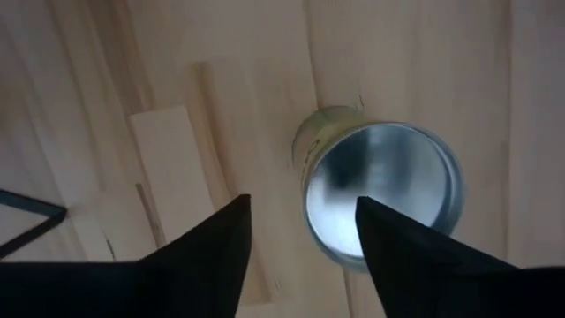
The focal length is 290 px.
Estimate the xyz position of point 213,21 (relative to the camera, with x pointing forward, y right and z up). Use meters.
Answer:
(0.192, -0.048, 0.095)

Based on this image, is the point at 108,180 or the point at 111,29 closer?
the point at 111,29

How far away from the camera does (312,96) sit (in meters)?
0.205

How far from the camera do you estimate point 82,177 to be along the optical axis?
216 millimetres

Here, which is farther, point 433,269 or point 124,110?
point 124,110

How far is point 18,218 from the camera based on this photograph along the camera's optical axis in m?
0.222

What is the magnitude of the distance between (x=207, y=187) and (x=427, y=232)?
6.86 inches

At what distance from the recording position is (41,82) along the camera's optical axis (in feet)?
0.653

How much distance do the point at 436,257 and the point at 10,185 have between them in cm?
28.8

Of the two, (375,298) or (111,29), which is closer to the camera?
(111,29)

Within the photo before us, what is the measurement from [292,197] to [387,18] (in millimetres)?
144

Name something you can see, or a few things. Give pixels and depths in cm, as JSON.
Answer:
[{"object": "green can", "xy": [379, 190], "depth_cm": 12.3}]

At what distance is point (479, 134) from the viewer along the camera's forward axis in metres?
0.215

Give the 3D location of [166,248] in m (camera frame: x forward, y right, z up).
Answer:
(0.065, -0.027, -0.020)

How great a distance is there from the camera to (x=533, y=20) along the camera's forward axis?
0.644 feet

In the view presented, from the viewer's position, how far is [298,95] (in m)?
0.205

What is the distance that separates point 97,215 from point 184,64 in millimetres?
138

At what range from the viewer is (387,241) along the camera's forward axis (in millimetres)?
82
